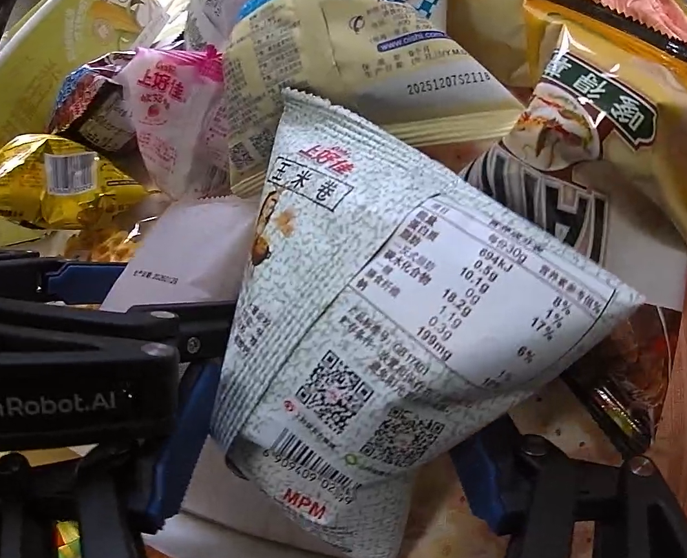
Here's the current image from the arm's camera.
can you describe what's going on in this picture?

a black and blue robot gripper is around a pale snack bag with chinese text, a nutrition table and qr codes on it. behind it is a jumble of other packaged snacks in yellow, pink, gold and other colours.

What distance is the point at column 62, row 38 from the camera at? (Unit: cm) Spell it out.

twenty-one centimetres

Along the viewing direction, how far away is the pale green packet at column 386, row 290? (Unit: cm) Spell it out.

seven centimetres

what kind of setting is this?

a cluttered pile of packaged snacks

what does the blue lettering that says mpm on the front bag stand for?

the mpm lettering is red, not blue; its meaning isn't shown

